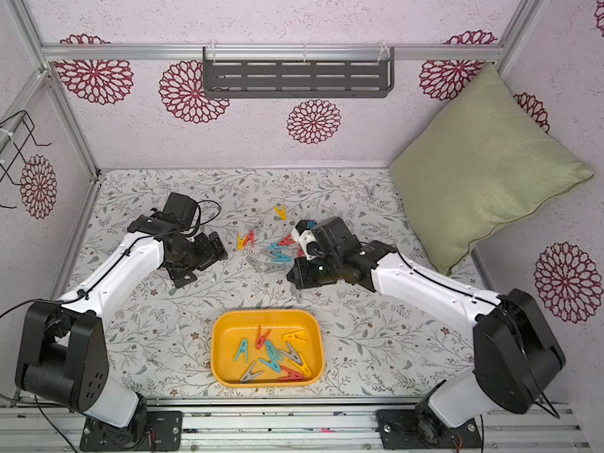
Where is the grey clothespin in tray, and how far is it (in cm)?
(247, 376), 81.5 cm
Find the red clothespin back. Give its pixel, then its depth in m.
(263, 337), 0.873 m
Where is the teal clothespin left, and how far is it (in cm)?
(243, 347), 85.3 cm
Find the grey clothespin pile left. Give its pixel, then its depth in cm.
(259, 264), 100.2 cm
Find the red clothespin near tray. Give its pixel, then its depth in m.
(291, 376), 0.818 m
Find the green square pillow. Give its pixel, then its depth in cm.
(483, 162), 87.3 cm
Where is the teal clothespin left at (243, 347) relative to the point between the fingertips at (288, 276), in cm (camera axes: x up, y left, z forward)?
-16.1, 10.6, -1.5
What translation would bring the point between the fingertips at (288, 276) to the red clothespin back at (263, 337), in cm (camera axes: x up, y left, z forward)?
-14.5, 6.0, 0.6
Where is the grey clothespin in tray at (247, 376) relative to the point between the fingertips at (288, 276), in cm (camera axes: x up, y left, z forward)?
-21.2, 9.7, -5.3
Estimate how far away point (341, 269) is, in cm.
65.6
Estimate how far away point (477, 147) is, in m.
0.891
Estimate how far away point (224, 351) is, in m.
0.864
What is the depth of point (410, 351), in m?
0.864
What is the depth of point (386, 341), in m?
0.874
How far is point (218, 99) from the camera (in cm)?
108.6
